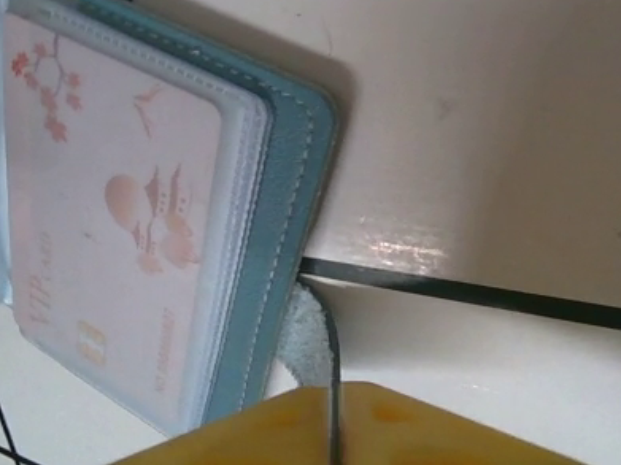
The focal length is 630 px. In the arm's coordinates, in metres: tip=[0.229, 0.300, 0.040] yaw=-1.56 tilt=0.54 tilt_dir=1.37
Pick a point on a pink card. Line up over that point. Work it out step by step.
Pink card: at (123, 227)
Where the gripper would land: (410, 324)
Error right in the image ≈ -0.061 m
Error up in the image ≈ 0.012 m
Image right, in the arm's axes = (cos(yaw), sin(yaw)) = (cos(-1.56), sin(-1.56)) = (0.011, -1.000)
Image up, in the arm's axes = (-sin(yaw), cos(yaw)) = (1.000, 0.011)
Move = error right × image right + error up × image up = -0.061 × (0.011, -1.000) + 0.012 × (1.000, 0.011) = (0.011, 0.061) m
New position = tip + move = (0.229, 0.300) + (0.011, 0.061) = (0.240, 0.361) m
Distance to move = √(0.011² + 0.061²) = 0.062 m
Lined up before moving (within 0.02 m)? 0.062 ≥ 0.02, so no
